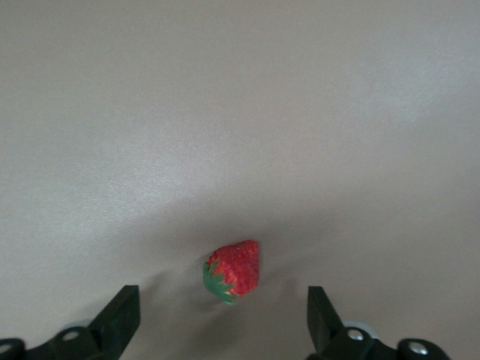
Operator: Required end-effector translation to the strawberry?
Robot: It's 0.5 centimetres right, 1.0 centimetres up and 1.2 centimetres forward.
